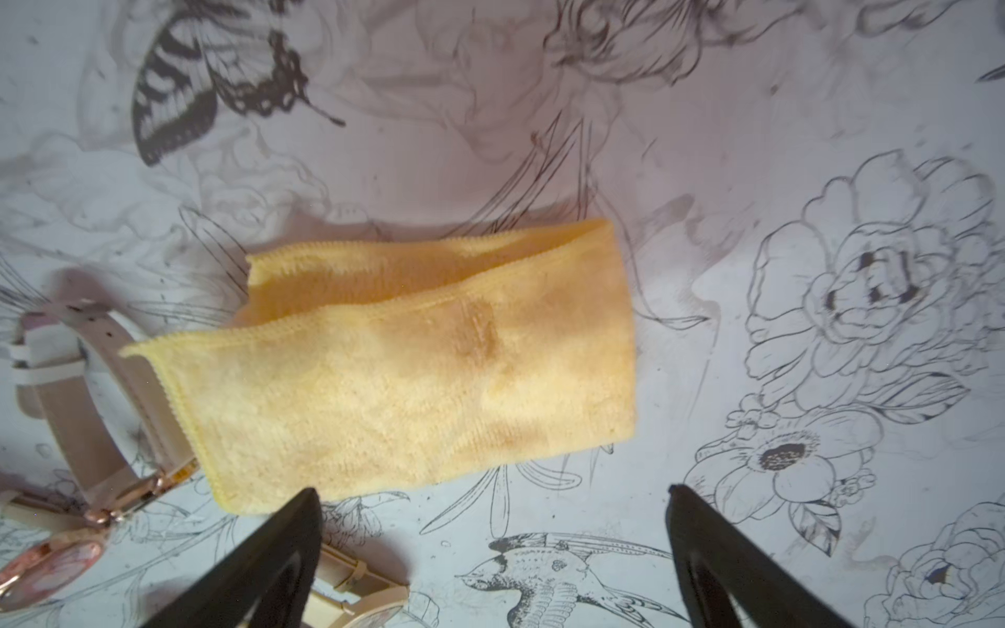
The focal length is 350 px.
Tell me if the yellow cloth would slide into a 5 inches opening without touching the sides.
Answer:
Yep.
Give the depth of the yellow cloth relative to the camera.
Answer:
The yellow cloth sits 4.6 inches from the camera.
